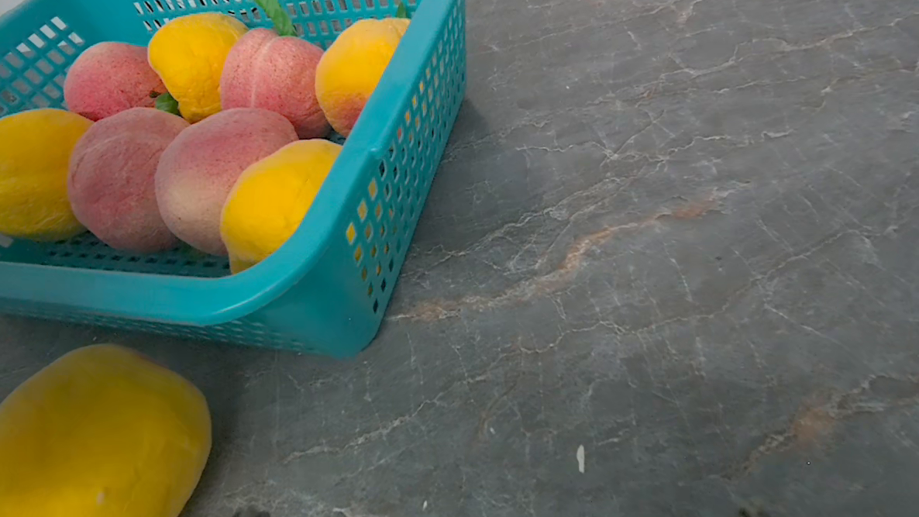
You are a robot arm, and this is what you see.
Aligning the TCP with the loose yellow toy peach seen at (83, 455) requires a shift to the left.
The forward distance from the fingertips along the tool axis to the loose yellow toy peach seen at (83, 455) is 5.8 centimeters.
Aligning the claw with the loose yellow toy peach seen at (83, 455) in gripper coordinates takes 14.9 centimeters left and 7.1 centimeters down.
